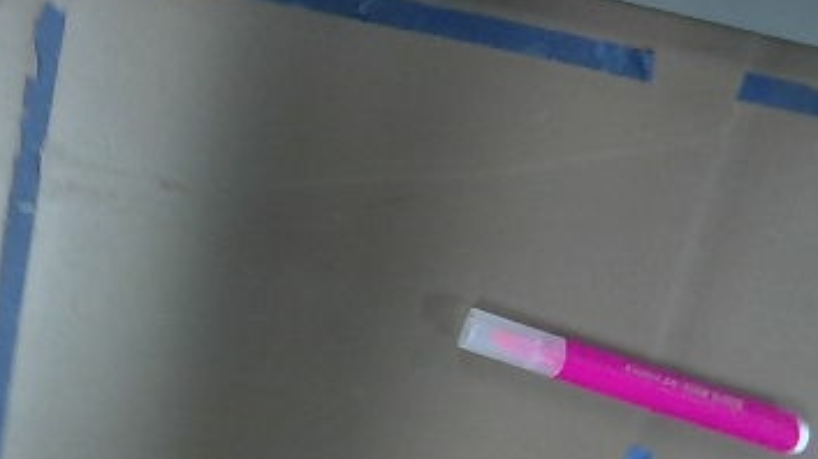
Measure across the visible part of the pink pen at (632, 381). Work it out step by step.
Actual span ~ 13.6 cm
Endpoints: (465, 328), (807, 437)
Span in pixels = sqrt((807 - 465)**2 + (437 - 328)**2) = 359 px
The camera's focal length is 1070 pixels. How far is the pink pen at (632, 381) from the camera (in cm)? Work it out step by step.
Distance from the camera = focal length * actual span / span in pixels = 1070 * 13.6 / 359 = 40.5 cm
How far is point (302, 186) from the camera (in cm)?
38.2
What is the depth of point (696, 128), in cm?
37.8
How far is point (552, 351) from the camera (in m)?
0.39
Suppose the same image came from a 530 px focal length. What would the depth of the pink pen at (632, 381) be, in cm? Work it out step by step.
Distance from the camera = focal length * actual span / span in pixels = 530 * 13.6 / 359 = 20.1 cm
